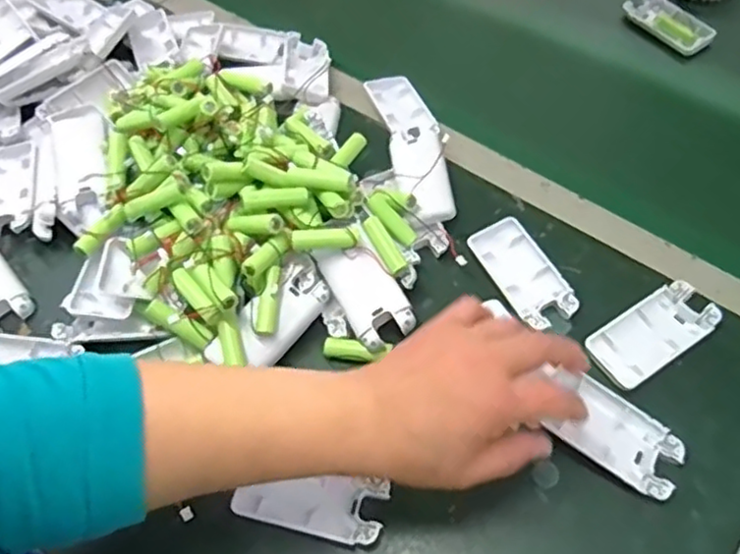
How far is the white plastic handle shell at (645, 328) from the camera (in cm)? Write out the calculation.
Opposite edges: (606, 376), (712, 302)
True span ≈ 9.2 cm
Span in pixels = sqrt((712 - 606)^2 + (376 - 302)^2) = 129 px
Focal length ≈ 660 px
Distance = focal length * true span / span in pixels = 660 * 9.2 / 129 = 47.1 cm
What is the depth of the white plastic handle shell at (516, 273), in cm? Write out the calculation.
Opposite edges: (493, 223), (567, 319)
True span ≈ 9.3 cm
Span in pixels = sqrt((567 - 493)^2 + (319 - 223)^2) = 121 px
Distance = focal length * true span / span in pixels = 660 * 9.3 / 121 = 50.7 cm
